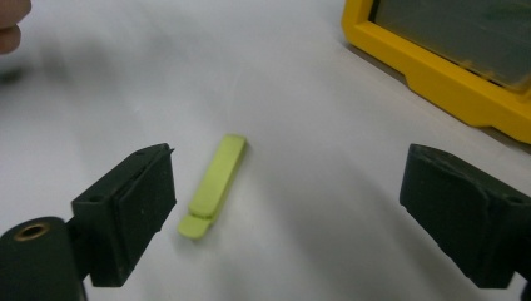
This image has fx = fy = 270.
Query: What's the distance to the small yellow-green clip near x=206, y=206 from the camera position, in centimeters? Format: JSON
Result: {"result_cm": 13.2}
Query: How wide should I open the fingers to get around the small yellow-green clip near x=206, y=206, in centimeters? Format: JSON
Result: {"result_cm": 1.4}
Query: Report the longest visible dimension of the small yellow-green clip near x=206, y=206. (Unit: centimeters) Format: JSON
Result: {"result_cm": 6.1}
